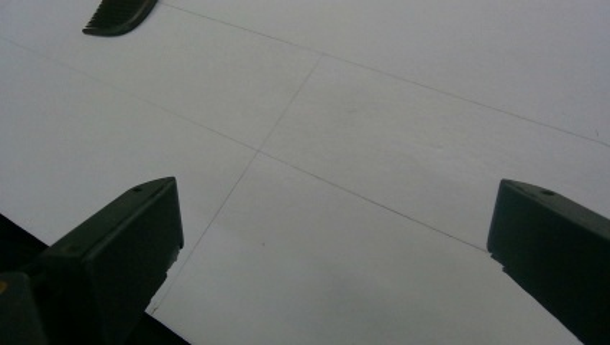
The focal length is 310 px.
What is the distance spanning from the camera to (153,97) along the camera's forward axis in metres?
0.228

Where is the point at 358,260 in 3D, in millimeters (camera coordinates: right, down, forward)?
(29, 47, 166)

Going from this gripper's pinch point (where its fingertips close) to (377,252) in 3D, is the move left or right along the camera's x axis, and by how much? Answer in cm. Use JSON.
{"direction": "right", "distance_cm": 3.0}

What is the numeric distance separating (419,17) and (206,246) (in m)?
0.227

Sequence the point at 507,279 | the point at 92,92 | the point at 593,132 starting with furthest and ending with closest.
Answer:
the point at 92,92
the point at 593,132
the point at 507,279

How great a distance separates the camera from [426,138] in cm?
19.5

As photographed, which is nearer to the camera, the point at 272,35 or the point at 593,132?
the point at 593,132

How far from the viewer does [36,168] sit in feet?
0.682

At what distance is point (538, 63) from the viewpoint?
21.4 centimetres

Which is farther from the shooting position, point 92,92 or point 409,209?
point 92,92

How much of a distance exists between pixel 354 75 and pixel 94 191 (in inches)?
7.45

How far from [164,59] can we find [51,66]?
9.5 centimetres

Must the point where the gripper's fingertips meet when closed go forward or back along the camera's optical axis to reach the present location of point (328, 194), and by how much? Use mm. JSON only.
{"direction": "forward", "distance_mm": 72}

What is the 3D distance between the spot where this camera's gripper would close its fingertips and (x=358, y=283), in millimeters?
74

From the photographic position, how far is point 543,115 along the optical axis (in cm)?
19.6

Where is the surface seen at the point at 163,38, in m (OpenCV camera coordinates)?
(-0.116, -0.110, 0.255)

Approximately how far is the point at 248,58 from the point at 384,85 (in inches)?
4.10

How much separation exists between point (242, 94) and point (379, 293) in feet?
0.515

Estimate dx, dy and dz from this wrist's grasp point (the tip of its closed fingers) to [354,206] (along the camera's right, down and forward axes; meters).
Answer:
(0.020, 0.013, 0.068)

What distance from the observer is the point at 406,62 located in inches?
8.79

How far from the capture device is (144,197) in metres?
0.076

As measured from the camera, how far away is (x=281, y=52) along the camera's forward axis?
23.7 centimetres

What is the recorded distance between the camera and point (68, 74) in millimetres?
245

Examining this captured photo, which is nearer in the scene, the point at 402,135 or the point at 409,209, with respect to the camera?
the point at 409,209

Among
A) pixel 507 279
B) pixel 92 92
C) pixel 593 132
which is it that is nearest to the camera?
pixel 507 279

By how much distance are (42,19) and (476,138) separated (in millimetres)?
369

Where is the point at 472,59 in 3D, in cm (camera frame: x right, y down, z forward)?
(11.9, -8.0, 22.0)
